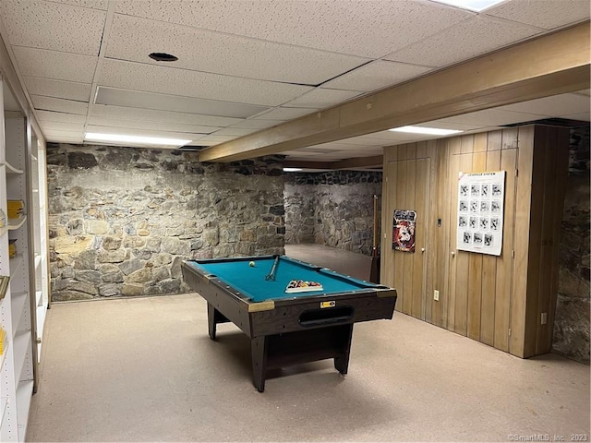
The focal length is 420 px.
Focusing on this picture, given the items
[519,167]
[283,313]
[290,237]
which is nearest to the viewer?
[283,313]

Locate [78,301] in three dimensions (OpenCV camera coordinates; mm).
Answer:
(-2801, 1033, 5445)

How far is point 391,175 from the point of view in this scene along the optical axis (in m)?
5.17

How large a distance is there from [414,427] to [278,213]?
4.28 m

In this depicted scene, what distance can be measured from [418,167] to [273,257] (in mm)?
1934

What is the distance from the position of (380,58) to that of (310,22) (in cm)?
50

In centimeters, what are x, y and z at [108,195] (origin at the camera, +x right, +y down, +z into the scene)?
(-244, -34, 550)

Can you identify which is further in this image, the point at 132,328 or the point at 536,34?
the point at 132,328

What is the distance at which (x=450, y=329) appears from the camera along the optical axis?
4402 millimetres

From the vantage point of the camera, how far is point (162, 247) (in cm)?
584

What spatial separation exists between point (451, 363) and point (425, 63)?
2.65 m

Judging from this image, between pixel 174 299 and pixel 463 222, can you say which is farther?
pixel 174 299

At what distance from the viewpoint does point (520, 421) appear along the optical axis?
8.73 feet

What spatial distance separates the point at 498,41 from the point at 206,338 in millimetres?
3555

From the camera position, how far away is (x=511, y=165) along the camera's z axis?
3709 millimetres

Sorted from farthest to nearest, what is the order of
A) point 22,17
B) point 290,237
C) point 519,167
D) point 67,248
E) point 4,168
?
point 290,237, point 67,248, point 519,167, point 4,168, point 22,17

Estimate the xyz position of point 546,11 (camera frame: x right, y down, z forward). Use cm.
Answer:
(82, -69, 138)

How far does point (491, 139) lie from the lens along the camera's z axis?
3887 millimetres

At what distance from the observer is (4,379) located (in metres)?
1.82

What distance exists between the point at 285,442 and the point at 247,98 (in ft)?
6.77

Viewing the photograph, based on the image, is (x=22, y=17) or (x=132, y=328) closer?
(x=22, y=17)

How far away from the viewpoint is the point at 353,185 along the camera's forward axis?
31.8 ft

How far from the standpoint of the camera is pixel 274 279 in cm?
364
